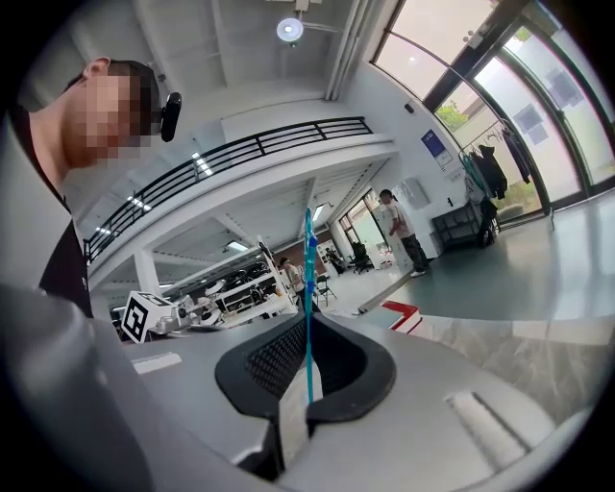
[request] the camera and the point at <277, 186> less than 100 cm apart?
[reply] no
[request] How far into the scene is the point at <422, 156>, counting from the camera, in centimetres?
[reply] 214 cm
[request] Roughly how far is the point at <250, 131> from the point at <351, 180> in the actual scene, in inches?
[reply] 115 in
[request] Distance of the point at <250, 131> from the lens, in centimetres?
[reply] 261 cm
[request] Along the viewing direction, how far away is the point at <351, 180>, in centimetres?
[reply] 392 cm
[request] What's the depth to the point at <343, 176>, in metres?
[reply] 3.48 m
